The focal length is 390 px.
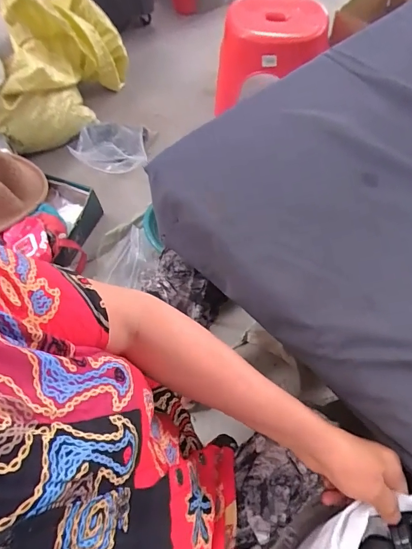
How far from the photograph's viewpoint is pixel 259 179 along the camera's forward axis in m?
0.532

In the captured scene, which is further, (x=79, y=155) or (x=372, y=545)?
(x=79, y=155)

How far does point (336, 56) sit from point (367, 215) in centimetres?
31.4

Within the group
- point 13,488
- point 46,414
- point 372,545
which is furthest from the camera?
point 372,545

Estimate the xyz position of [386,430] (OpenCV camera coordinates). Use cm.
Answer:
(18.4, 16.0, 40.1)

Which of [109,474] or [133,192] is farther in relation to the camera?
[133,192]

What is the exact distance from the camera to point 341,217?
531 mm

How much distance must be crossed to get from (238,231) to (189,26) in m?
1.379

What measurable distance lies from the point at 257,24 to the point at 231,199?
2.462ft

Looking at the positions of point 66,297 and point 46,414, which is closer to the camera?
point 46,414

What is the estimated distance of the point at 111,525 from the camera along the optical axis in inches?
9.83

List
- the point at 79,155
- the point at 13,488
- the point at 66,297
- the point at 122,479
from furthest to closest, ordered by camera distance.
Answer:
the point at 79,155, the point at 66,297, the point at 122,479, the point at 13,488

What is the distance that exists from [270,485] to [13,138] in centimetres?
114.3

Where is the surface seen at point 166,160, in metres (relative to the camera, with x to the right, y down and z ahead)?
(-0.055, -0.161, 0.552)

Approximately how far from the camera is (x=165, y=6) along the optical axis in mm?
1535

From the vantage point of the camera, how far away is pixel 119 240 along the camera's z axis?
41.28 inches

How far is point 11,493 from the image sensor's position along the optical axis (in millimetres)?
196

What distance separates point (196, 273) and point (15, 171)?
2.248ft

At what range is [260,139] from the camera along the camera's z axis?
0.554m

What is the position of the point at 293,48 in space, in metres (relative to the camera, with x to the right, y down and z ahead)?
(0.240, -0.623, 1.084)

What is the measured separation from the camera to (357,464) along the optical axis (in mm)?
358

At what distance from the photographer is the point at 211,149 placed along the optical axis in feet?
1.791

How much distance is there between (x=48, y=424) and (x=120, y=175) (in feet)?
3.352
